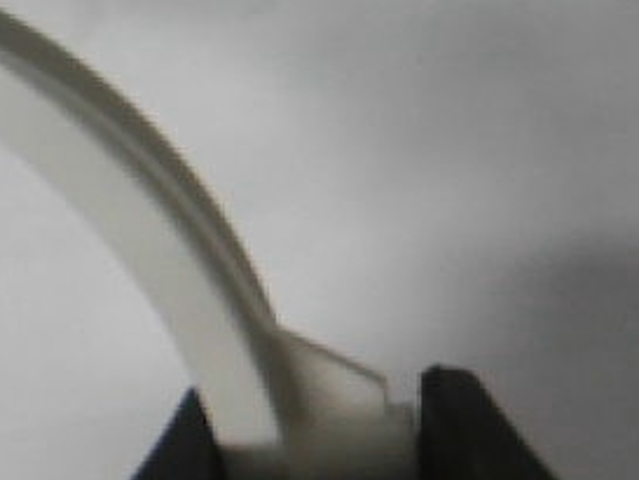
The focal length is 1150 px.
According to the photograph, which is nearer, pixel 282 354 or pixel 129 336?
pixel 282 354

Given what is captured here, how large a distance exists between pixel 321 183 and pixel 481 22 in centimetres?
3.8

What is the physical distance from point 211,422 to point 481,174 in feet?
0.34

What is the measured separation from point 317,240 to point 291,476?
10.1 cm

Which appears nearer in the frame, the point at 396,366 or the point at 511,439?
the point at 511,439

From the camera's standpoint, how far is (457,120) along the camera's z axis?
0.631 feet

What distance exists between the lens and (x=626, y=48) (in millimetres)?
187

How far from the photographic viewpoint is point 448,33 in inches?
7.52

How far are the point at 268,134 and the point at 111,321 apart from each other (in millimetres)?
43

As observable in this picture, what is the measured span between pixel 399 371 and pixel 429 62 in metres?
0.05

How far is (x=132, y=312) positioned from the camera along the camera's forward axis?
0.669 ft

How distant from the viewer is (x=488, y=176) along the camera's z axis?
0.19 metres

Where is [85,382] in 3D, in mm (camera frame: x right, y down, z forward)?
(-41, 25, 206)

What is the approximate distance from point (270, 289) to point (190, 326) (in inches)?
3.94

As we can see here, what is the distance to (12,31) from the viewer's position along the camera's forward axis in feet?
0.35

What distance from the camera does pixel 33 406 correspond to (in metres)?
0.21

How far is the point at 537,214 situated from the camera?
19.2 centimetres

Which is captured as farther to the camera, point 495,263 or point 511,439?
point 495,263

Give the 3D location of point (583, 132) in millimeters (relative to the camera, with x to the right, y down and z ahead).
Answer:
(44, -18, 190)

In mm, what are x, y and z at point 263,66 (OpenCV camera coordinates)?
(-10, -30, 196)

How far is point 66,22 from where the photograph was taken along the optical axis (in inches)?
7.86
